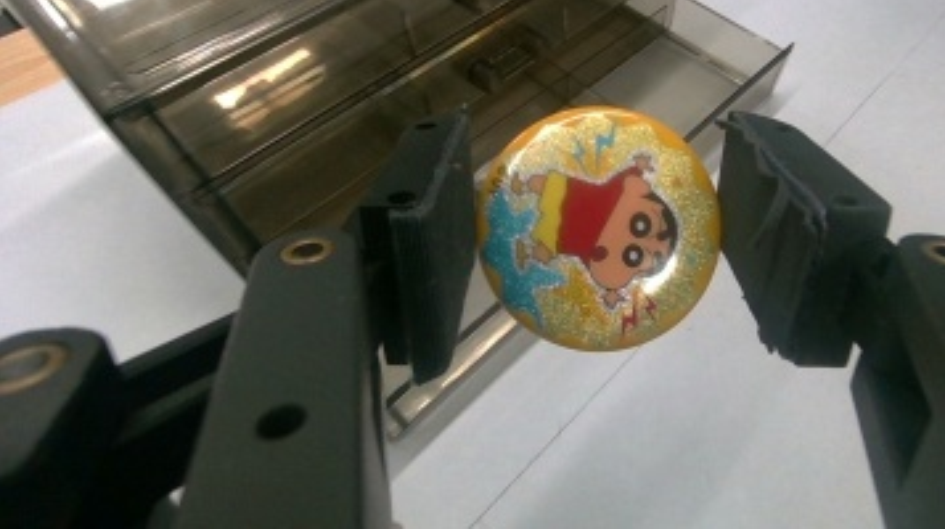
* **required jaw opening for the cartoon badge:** 0.042 m.
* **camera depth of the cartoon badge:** 0.097 m.
